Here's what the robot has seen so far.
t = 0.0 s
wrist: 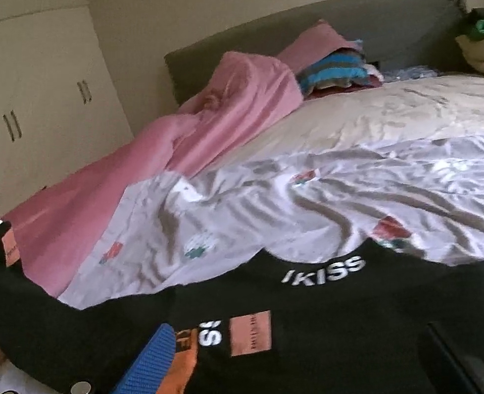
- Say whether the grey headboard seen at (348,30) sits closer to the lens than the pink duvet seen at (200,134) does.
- No
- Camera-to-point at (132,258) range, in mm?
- Approximately 576 millimeters
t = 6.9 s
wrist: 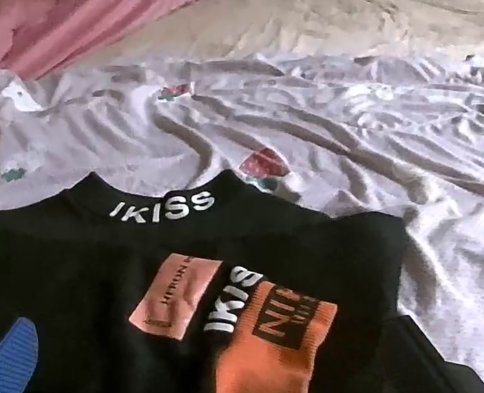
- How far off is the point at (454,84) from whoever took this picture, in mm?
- Approximately 540 millimeters
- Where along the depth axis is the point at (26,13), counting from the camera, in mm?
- Approximately 954 millimeters
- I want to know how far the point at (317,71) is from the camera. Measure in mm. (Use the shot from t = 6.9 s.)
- Approximately 613 millimeters
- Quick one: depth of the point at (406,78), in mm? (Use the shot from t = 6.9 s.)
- Approximately 570 millimeters
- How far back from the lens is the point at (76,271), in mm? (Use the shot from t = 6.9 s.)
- Approximately 300 millimeters
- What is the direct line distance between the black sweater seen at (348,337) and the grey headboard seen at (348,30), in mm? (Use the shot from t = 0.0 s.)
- Approximately 1917 millimeters
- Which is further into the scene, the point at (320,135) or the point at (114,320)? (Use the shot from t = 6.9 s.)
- The point at (320,135)
